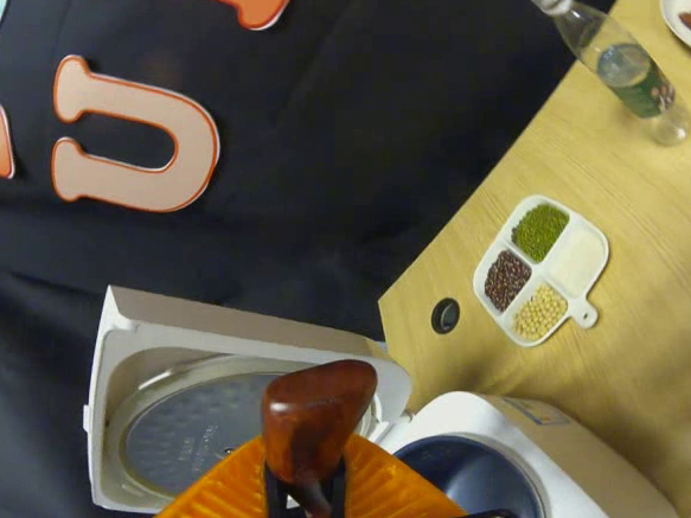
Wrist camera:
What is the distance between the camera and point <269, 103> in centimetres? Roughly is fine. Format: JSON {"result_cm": 52}
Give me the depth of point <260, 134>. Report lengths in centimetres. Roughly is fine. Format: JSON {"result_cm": 56}
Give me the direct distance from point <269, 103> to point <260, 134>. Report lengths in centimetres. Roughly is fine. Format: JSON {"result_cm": 6}
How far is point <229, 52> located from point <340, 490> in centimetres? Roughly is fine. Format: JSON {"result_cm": 55}
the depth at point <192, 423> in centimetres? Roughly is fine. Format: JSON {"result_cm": 21}
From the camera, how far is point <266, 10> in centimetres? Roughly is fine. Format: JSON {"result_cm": 39}
